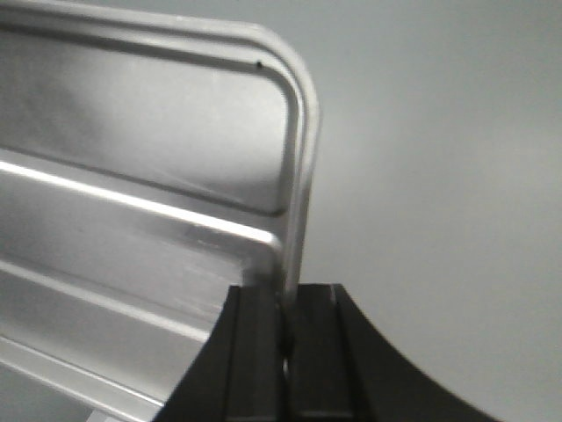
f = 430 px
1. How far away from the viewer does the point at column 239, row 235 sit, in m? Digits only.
0.13
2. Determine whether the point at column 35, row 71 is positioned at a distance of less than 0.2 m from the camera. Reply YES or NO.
YES
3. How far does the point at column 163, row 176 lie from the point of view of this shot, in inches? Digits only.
5
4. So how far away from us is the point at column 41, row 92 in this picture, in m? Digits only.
0.14
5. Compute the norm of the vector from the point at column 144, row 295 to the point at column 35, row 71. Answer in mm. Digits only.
82
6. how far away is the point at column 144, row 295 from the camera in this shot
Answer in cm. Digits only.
15
